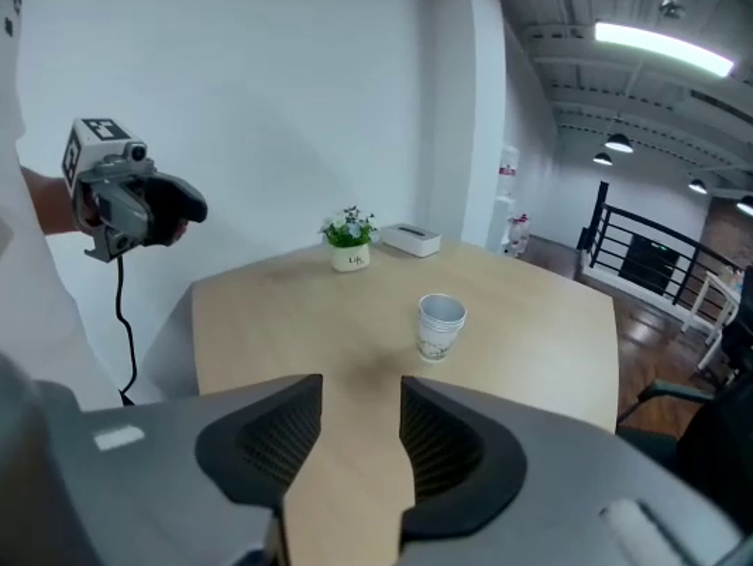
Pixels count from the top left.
To fit around the cup at [442, 326], the fingers should spread 0.067 meters.
The depth of the cup at [442, 326] is 0.311 meters.
